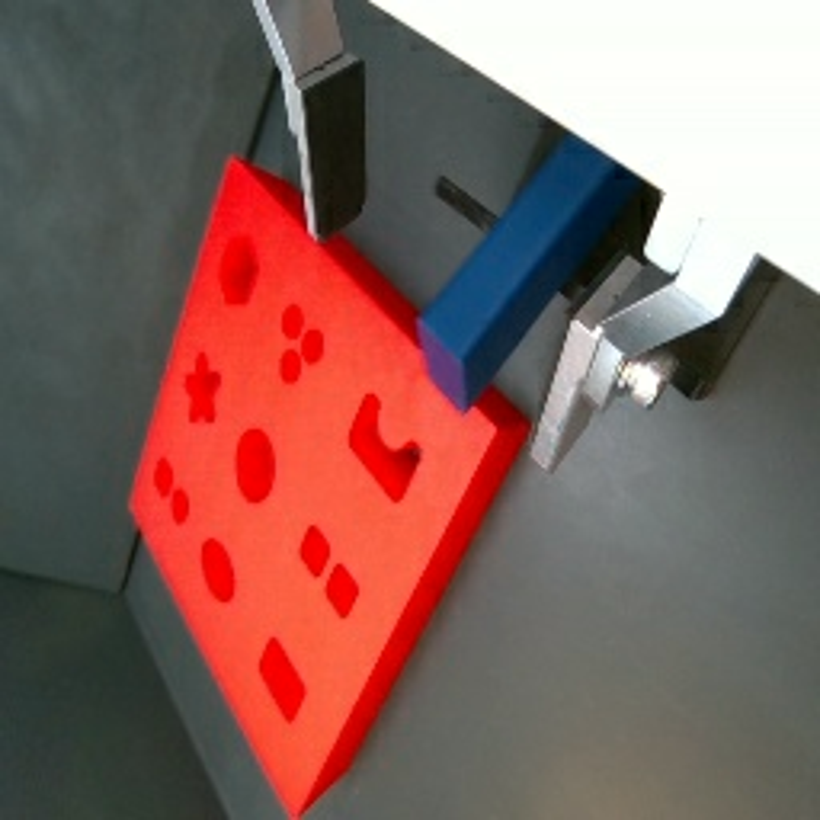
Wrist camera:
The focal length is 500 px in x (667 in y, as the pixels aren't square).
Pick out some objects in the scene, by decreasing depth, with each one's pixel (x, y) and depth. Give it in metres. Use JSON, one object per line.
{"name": "red shape sorter board", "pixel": [305, 494], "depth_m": 0.296}
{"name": "blue rectangular block", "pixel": [552, 225], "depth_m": 0.173}

